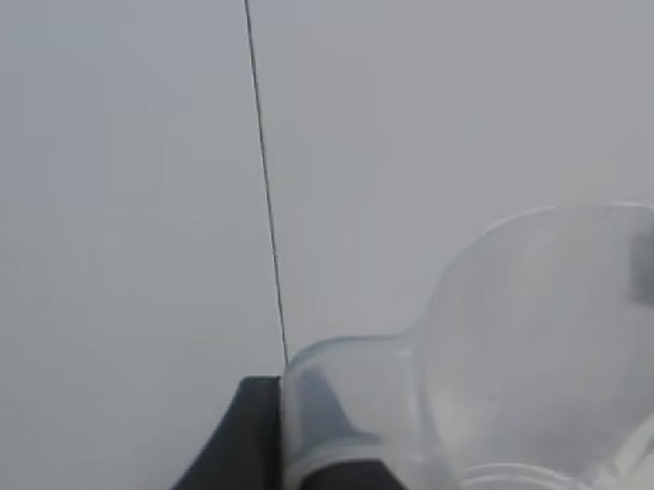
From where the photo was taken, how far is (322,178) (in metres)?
0.516

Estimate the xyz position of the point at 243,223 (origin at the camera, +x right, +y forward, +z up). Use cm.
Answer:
(-5.7, 49.6, 1.4)

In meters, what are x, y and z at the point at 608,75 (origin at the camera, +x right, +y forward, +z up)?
(0.221, 0.592, 0.133)

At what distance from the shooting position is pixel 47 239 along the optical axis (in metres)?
0.431

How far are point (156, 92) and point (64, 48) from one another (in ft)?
0.192

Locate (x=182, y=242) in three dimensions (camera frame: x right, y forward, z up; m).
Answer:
(-0.095, 0.476, 0.002)

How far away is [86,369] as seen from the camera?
45.7 centimetres

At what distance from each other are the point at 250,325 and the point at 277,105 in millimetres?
154

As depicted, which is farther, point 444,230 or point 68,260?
point 444,230

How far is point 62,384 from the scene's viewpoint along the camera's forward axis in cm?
45.0

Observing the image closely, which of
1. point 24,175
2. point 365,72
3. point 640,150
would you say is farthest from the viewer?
point 640,150

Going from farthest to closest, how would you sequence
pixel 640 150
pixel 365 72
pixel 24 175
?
1. pixel 640 150
2. pixel 365 72
3. pixel 24 175

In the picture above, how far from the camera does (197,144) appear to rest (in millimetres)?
470

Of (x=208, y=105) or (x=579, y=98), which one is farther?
(x=579, y=98)

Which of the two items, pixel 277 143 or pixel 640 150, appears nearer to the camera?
pixel 277 143

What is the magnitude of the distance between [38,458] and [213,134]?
0.233m

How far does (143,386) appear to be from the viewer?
0.479 meters

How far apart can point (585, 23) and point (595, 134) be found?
0.091m

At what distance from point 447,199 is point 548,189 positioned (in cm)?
9.7

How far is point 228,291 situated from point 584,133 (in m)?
0.316

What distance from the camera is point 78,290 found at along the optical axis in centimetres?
44.5

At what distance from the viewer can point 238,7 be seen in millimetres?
469

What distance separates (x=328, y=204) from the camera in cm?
52.2
